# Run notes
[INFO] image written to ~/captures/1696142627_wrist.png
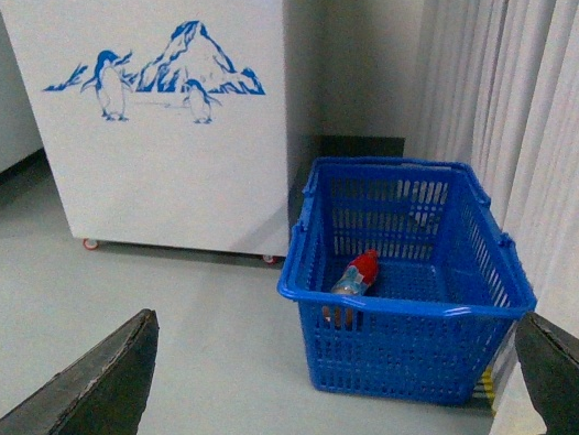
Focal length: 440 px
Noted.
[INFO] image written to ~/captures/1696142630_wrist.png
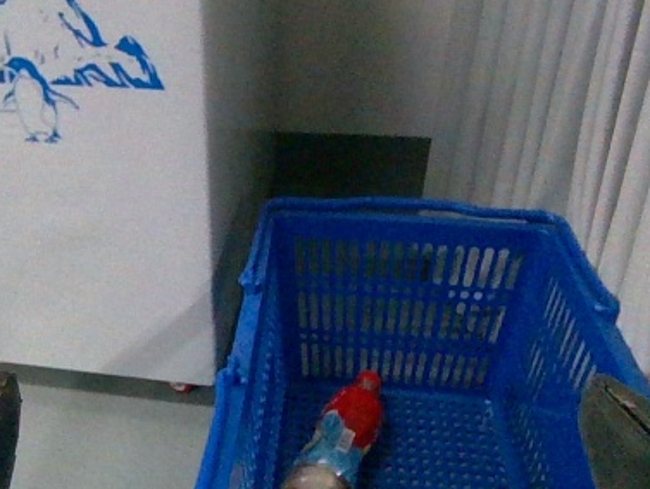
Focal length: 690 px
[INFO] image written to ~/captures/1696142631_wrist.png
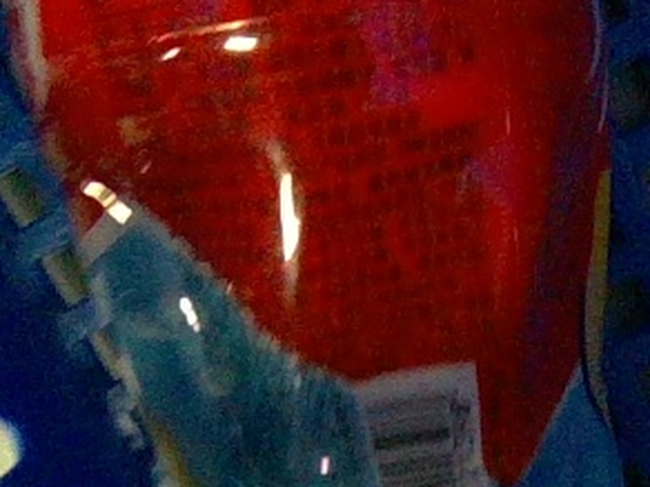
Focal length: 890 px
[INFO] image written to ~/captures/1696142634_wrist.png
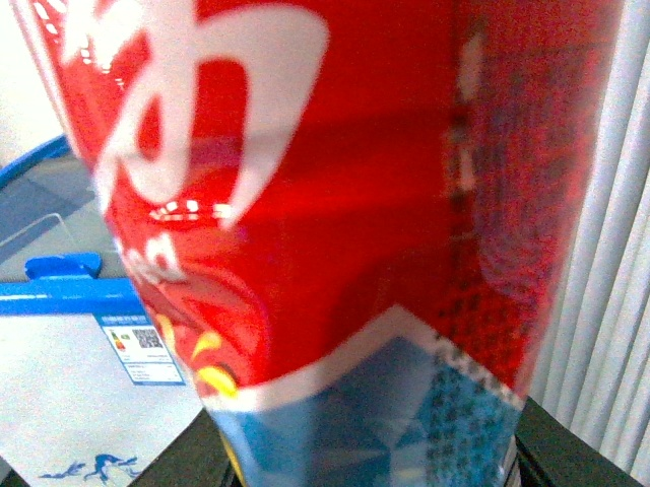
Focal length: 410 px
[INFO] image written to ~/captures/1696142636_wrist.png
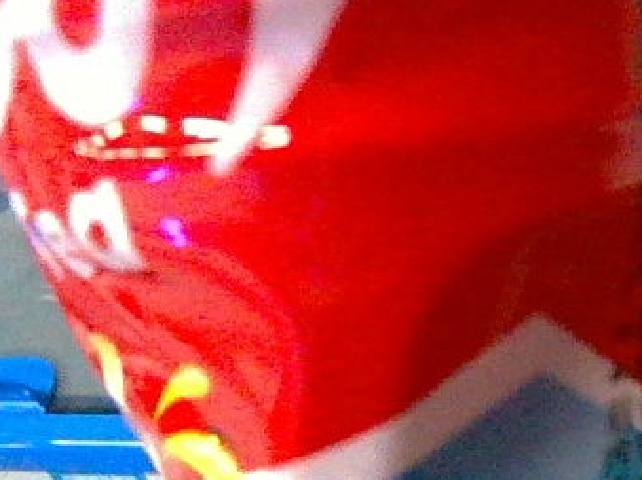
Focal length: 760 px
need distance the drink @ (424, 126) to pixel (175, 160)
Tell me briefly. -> About 1.7 cm apart.
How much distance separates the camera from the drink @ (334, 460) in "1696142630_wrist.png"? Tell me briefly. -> 67.5 cm.
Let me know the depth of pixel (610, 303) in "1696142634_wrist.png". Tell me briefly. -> Roughly 49.4 cm.
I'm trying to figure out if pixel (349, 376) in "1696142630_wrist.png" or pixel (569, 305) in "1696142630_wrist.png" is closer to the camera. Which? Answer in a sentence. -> Pretty sure it's pixel (569, 305) in "1696142630_wrist.png".
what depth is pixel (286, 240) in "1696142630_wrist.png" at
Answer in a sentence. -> The depth is 73.3 cm.
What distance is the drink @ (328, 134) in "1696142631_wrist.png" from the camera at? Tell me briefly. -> 7.4 cm or so.
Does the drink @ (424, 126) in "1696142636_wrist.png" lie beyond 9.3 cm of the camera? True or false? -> false
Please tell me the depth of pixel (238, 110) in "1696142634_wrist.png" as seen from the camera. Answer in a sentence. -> That's 5.1 cm.
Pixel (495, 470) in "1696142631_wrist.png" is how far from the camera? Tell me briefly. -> Around 8.0 cm.
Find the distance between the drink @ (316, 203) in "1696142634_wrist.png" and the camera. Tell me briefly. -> 5.3 cm.
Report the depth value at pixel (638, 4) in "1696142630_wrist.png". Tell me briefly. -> Approximately 61.8 cm.
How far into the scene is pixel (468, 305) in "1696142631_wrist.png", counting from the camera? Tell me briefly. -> About 7.7 cm from the camera.
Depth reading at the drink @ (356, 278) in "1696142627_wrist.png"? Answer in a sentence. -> The depth is 87.0 cm.
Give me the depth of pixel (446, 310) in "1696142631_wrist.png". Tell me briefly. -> Approximately 7.7 cm.
